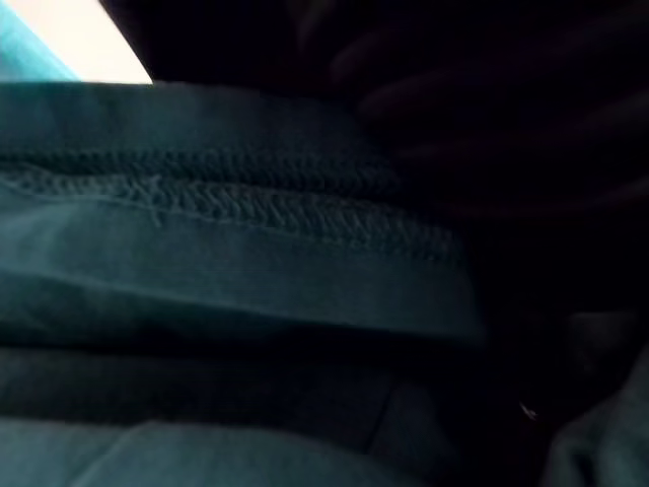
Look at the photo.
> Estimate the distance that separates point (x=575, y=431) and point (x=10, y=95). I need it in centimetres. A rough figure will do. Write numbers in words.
Fifteen centimetres.
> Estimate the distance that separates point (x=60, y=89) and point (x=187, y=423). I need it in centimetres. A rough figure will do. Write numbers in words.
Eight centimetres.
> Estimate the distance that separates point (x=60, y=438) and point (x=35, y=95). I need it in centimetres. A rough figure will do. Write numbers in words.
Eight centimetres.
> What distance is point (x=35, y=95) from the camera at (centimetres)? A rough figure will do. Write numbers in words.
Seven centimetres.
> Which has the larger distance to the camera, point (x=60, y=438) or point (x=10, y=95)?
Point (x=10, y=95).
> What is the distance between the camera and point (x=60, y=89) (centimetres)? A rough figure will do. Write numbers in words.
Seven centimetres.
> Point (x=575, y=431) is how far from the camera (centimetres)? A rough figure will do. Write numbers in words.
Six centimetres.
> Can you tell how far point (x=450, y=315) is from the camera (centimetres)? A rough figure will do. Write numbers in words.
Seven centimetres.
